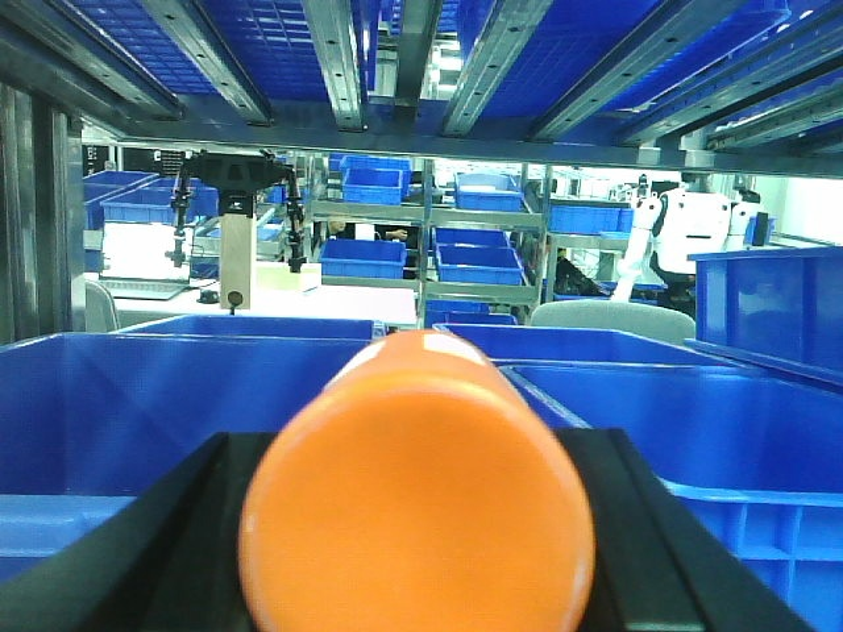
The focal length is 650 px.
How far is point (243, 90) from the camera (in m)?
0.819
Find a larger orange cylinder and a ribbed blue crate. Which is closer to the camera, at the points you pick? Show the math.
Larger orange cylinder: at (416, 503), depth ≈ 8.3 cm
Ribbed blue crate: at (747, 454), depth ≈ 71.4 cm
Depths: 8.3 < 71.4
Closer to the camera: larger orange cylinder
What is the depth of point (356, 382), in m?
0.089
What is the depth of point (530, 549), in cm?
8.1
